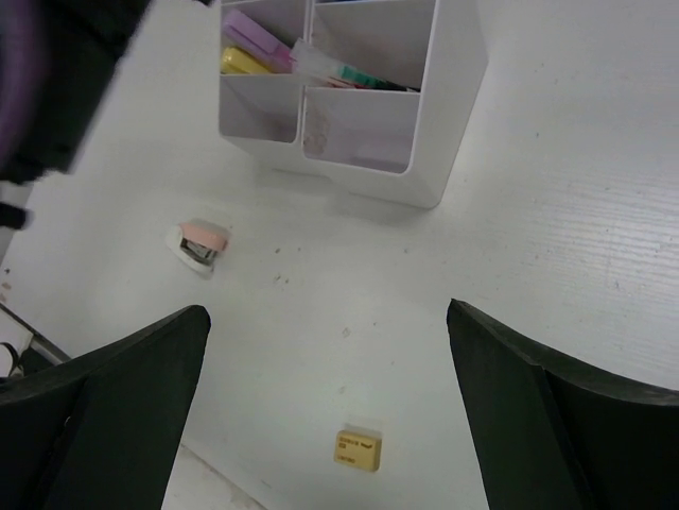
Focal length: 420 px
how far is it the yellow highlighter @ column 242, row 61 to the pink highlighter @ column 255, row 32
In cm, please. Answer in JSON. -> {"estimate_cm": 2.6}
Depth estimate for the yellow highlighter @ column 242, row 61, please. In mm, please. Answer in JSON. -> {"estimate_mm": 347}
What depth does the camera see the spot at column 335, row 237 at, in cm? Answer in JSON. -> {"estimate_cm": 37.2}
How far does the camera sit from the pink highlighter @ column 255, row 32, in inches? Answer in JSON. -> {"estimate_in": 13.1}
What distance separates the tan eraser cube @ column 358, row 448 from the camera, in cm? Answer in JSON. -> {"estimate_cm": 30.7}
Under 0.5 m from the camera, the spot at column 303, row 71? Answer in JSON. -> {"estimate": true}
